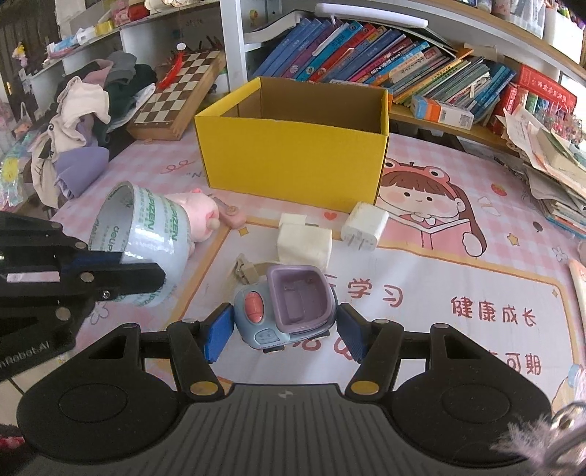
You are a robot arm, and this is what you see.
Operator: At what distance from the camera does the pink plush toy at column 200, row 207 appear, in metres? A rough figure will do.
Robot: 0.29 m
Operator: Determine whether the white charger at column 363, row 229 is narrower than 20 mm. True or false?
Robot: false
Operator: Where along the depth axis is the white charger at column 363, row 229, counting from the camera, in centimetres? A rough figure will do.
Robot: 29 cm
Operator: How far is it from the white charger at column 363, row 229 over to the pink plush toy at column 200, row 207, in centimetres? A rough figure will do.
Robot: 18 cm
